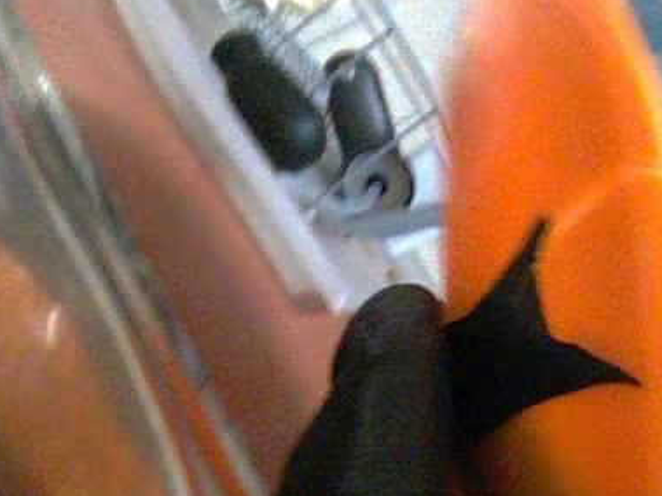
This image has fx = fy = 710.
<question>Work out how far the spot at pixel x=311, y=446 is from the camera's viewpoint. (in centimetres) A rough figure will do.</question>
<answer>7</answer>
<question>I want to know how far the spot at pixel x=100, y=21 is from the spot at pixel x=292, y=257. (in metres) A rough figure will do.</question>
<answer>0.15</answer>
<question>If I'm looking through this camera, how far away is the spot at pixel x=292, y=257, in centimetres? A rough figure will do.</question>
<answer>38</answer>
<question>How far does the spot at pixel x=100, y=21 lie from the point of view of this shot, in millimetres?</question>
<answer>350</answer>
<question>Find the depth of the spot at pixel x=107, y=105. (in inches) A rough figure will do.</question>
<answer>12</answer>
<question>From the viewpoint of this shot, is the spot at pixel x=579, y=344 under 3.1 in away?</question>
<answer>yes</answer>
